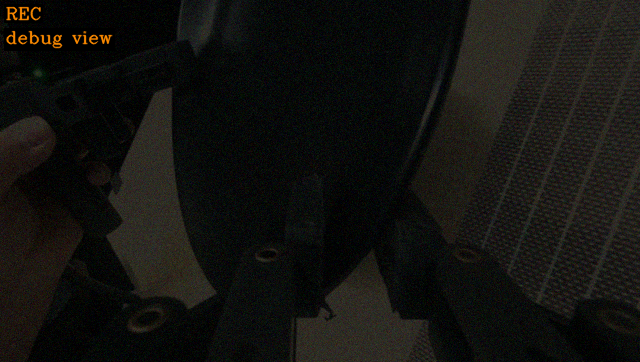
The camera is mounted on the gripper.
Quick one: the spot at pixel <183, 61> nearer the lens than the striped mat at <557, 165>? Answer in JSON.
{"result": false}
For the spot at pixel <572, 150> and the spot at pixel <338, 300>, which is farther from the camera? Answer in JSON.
{"result": "spot at pixel <338, 300>"}
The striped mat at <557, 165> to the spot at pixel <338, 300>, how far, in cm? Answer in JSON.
{"result_cm": 12.7}
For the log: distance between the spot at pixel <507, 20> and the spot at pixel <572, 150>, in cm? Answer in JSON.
{"result_cm": 8.0}
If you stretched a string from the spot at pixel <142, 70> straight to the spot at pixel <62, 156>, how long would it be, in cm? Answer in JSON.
{"result_cm": 8.1}
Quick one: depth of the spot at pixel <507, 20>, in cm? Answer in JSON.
{"result_cm": 17.0}
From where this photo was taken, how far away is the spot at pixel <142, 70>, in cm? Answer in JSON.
{"result_cm": 18.9}
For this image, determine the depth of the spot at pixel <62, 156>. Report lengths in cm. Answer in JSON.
{"result_cm": 20.8}
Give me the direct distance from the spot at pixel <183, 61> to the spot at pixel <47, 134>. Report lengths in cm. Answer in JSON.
{"result_cm": 8.2}
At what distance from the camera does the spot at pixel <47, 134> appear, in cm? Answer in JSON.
{"result_cm": 17.0}
